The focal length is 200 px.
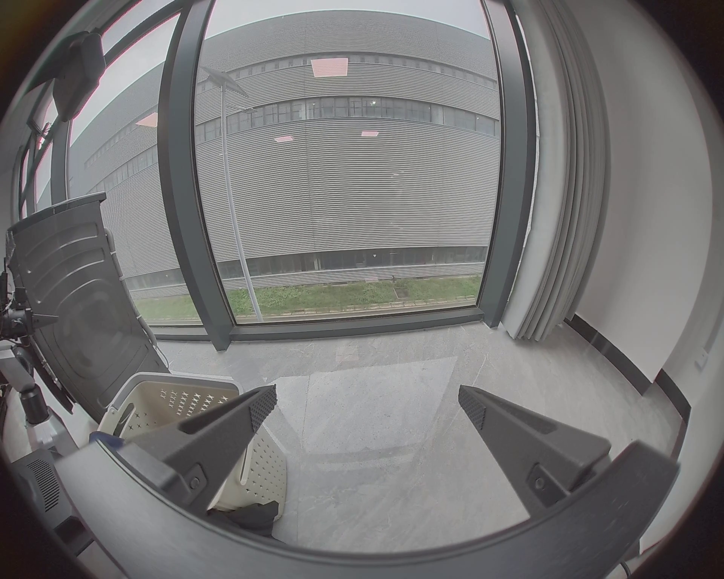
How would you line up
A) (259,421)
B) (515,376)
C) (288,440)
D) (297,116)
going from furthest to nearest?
(515,376), (297,116), (288,440), (259,421)

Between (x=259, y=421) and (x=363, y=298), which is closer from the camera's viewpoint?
(x=259, y=421)

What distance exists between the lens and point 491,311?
3.162 feet

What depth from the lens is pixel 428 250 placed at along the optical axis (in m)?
0.920

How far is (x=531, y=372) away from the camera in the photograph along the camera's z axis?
2.209ft

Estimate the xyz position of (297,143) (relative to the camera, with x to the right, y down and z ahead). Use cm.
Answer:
(-25.7, -58.0, 64.9)

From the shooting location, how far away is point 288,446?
492 mm

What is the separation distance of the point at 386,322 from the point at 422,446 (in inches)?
23.96

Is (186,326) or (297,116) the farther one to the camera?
(186,326)

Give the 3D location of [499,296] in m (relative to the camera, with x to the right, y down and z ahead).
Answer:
(0.715, 0.039, 0.898)

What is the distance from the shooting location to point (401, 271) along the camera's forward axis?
95.7 centimetres

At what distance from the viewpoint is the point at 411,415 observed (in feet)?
1.941

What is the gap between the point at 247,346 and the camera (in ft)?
2.980

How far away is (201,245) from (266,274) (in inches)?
13.26

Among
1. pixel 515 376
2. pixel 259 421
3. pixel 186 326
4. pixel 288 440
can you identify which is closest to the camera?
pixel 259 421

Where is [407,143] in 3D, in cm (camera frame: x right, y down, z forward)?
(18.7, -60.6, 69.0)

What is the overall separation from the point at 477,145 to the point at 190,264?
1.372 m

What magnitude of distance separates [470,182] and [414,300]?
2.168 ft

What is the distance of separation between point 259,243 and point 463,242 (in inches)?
38.66

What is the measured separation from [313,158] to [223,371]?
39.59 inches

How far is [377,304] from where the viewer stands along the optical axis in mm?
1029

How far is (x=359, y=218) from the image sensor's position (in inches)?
32.22

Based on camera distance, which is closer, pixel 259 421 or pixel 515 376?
pixel 259 421
